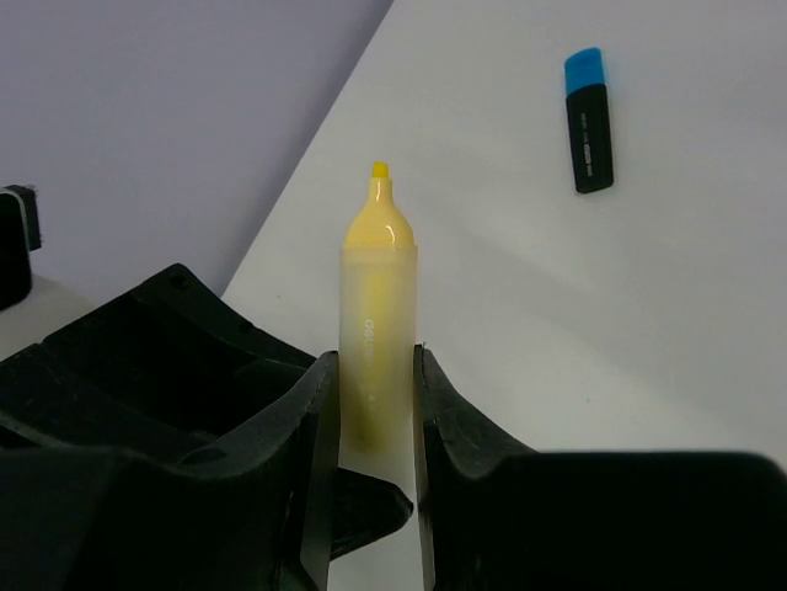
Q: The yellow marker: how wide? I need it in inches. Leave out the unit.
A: 0.9
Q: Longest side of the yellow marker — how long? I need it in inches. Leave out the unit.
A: 3.4
